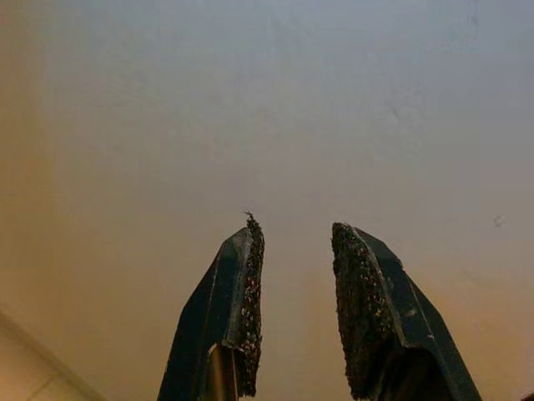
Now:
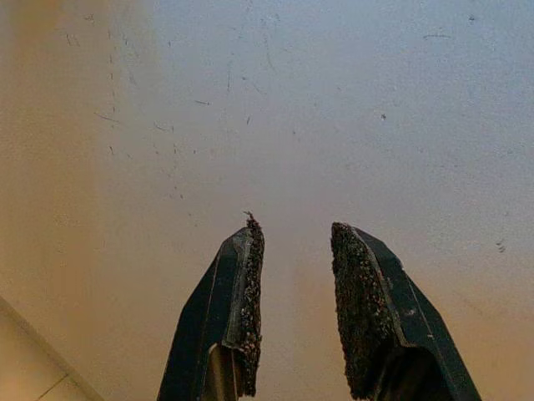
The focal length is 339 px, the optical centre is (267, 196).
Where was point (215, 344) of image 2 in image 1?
on the gripper
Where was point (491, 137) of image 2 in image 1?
out of view
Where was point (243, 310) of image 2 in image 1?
on the gripper
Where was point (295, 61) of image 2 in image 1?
out of view
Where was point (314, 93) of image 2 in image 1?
out of view
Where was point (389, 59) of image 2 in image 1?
out of view
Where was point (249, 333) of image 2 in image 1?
on the gripper
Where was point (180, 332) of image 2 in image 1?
on the gripper
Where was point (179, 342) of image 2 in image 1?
on the gripper
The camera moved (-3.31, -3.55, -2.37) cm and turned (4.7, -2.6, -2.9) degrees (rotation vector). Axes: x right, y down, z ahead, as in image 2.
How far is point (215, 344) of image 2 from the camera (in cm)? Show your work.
In image 1: it moves with the camera, so can't triangulate
Estimated depth ≈ 6.7 cm
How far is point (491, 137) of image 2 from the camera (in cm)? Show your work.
In image 1: out of view, so can't triangulate
Estimated depth ≈ 12.6 cm
